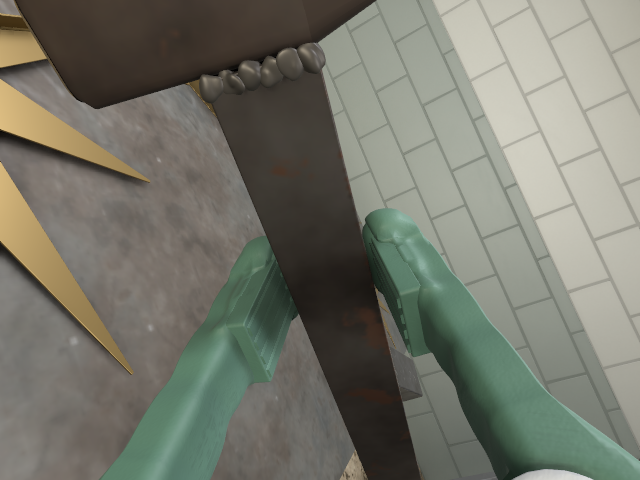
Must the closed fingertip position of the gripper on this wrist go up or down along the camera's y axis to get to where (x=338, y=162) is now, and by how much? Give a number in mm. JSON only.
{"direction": "up", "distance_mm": 26}

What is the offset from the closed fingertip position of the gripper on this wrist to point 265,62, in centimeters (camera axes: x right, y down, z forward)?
(-1.5, -4.4, -5.3)

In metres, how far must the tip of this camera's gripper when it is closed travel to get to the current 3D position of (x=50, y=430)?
0.197

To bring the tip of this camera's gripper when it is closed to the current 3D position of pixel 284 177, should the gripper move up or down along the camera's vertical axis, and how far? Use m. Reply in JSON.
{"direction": "up", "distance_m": 0.023}

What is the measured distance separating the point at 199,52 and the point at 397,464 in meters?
0.186

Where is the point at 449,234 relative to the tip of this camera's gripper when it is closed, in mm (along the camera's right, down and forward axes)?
(794, -41, 2347)

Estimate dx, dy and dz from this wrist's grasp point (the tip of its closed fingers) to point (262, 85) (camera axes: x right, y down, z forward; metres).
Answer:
(-0.016, -0.040, -0.051)

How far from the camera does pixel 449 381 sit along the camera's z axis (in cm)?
251.0

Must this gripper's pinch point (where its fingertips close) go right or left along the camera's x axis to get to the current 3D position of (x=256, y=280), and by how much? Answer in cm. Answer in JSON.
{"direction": "left", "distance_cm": 2.2}

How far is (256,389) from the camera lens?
39.2 centimetres

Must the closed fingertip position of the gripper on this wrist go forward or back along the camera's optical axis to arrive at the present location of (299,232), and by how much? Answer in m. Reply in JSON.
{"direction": "back", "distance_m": 0.028}

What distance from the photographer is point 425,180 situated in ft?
8.277

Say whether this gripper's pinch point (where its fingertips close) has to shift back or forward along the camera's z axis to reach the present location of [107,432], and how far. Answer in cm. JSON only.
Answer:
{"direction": "forward", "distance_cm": 11.1}

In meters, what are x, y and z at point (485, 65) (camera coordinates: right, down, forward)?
(0.978, -1.032, 2.384)

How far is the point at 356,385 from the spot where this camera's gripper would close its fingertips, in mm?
49

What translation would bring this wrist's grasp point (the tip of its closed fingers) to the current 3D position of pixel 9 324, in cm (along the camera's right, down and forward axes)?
(-17.5, 3.9, 8.6)

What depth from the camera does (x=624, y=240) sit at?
2171 mm

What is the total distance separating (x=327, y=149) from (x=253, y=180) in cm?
2.0

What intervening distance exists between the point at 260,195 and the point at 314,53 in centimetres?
3.6

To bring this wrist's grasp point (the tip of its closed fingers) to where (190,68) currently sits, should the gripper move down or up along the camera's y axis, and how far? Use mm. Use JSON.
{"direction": "up", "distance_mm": 42}
